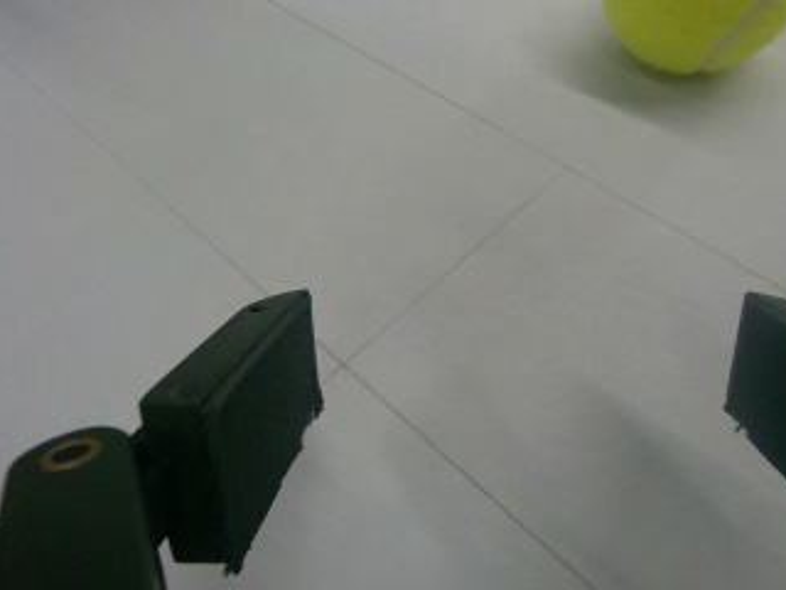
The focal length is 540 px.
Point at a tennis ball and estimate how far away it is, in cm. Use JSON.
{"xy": [686, 35], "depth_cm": 16.6}
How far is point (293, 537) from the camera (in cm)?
10.8
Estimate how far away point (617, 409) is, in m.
0.124
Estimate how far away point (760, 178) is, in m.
0.168
